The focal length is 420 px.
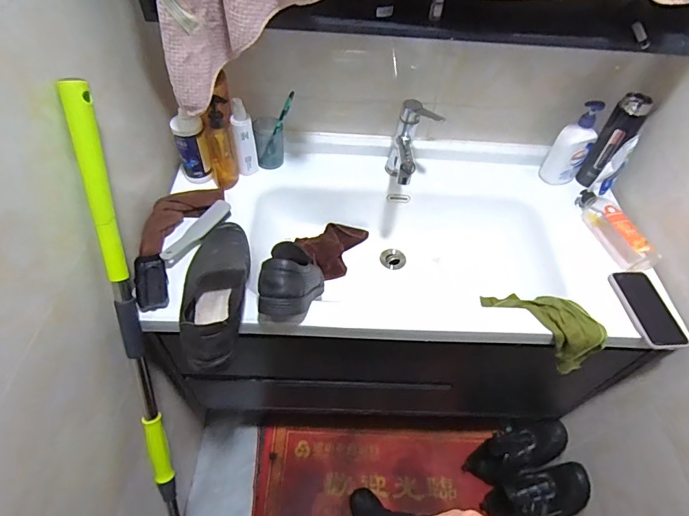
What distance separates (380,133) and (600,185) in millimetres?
521

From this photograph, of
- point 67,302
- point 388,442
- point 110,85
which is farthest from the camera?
point 388,442

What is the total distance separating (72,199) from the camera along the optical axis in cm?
62.0

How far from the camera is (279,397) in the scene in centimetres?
128.5

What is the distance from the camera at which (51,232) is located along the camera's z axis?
587mm

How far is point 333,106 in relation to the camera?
3.312 ft

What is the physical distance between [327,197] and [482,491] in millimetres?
967

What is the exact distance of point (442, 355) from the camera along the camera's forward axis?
1173mm

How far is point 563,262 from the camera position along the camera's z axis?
89.9cm

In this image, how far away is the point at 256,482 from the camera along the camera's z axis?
4.128 feet

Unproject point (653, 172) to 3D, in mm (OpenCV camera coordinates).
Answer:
(669, -185, 907)

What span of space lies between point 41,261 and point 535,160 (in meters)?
1.038

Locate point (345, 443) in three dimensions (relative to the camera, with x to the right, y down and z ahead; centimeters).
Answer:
(0.3, 58.4, 131.9)

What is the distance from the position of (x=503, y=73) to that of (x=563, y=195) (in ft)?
1.065

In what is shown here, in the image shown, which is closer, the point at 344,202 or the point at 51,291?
the point at 51,291

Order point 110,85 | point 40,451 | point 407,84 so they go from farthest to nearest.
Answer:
1. point 407,84
2. point 110,85
3. point 40,451

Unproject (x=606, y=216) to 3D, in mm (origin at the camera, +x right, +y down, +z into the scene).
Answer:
(576, -91, 923)

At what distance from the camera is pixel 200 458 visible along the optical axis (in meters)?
1.260

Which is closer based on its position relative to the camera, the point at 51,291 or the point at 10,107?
the point at 10,107

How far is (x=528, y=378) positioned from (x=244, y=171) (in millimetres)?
918

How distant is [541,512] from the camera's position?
3.583 ft

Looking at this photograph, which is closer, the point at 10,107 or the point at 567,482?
the point at 10,107

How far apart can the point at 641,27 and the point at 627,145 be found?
0.237 metres
